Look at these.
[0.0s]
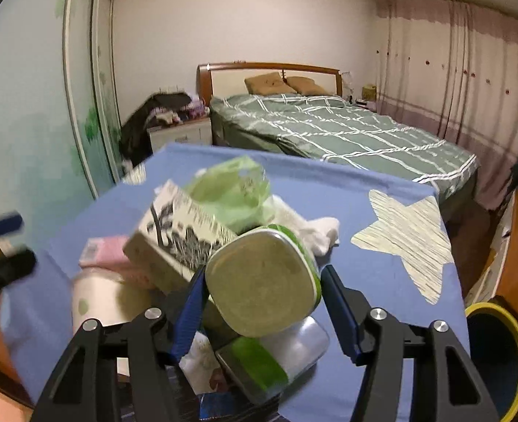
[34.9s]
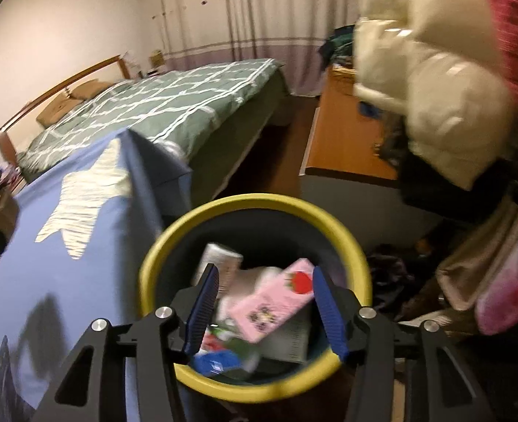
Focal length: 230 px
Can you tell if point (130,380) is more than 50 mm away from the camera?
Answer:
yes
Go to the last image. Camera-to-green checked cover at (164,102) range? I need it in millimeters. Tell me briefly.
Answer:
Close to 1087 mm.
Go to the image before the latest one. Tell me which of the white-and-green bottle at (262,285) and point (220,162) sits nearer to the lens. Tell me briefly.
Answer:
The white-and-green bottle at (262,285), it seems.
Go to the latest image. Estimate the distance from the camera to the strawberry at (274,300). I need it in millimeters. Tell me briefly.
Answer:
247 mm from the camera.
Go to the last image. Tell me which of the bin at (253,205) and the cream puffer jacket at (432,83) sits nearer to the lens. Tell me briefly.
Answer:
The cream puffer jacket, I think.
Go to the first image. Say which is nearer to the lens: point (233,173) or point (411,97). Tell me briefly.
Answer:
The nearer one is point (233,173).
